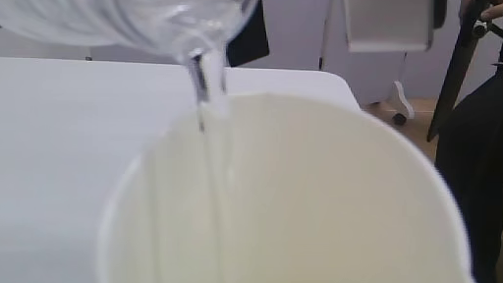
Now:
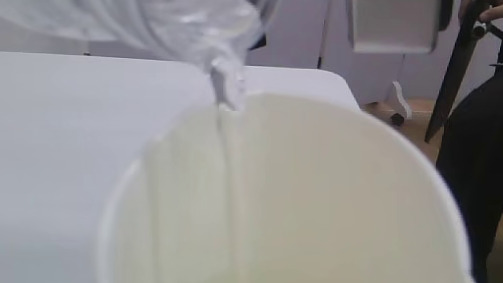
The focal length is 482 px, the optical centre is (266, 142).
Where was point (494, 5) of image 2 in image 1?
[495, 4]
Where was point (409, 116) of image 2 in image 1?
[411, 116]
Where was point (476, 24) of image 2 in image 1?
[477, 23]
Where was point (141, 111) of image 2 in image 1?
[143, 114]
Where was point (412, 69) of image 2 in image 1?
[413, 69]
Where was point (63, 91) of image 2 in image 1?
[65, 96]
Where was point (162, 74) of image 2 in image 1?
[163, 77]
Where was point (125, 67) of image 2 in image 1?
[126, 70]
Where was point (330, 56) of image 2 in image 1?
[331, 58]
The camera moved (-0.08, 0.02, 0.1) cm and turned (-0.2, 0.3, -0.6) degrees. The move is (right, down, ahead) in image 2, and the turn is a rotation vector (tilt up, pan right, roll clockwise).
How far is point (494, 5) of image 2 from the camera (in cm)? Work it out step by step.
Same point in image 1: (495, 4)
Lens distortion: small
With the camera's turn undone = (495, 4) rotated by (0.2, -0.3, 0.6) degrees = (494, 5)
Parallax in x = 494 - 494 = 0 px, too small to triangulate
Estimated depth ≈ 85.0 cm
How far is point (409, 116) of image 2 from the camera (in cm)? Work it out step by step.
Same point in image 1: (411, 116)
Lens distortion: small
With the camera's turn undone = (411, 116) rotated by (0.2, -0.3, 0.6) degrees = (409, 116)
Parallax in x = 409 - 409 = 0 px, too small to triangulate
Estimated depth ≈ 163.4 cm
